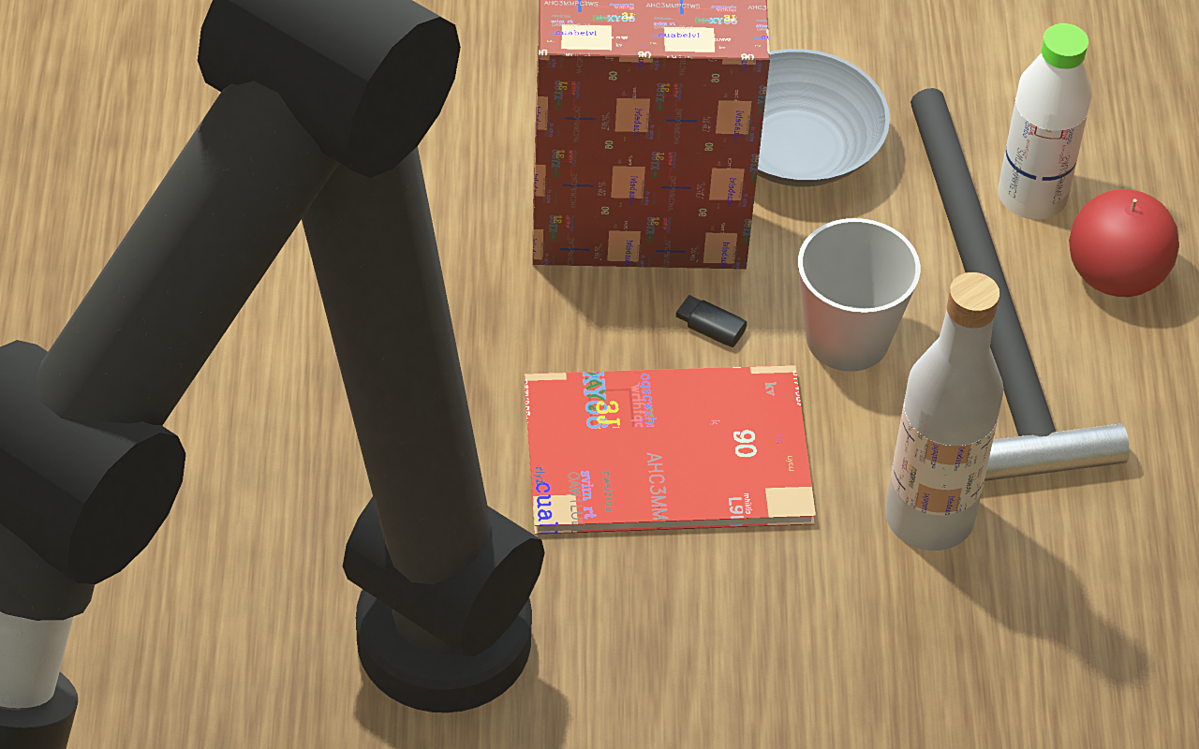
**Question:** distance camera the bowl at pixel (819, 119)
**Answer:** Approx. 2.35 m.

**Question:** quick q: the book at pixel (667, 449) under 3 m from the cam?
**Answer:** Yes.

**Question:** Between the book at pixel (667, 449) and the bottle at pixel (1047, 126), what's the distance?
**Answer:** Approx. 0.35 m.

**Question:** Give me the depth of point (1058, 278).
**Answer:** Approx. 2.27 m.

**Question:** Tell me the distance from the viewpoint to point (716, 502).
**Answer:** Approx. 2.12 m.

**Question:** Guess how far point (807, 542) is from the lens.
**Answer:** Approx. 2.12 m.

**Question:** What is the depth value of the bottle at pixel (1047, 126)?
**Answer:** Approx. 2.22 m.

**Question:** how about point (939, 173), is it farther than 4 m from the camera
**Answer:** No.

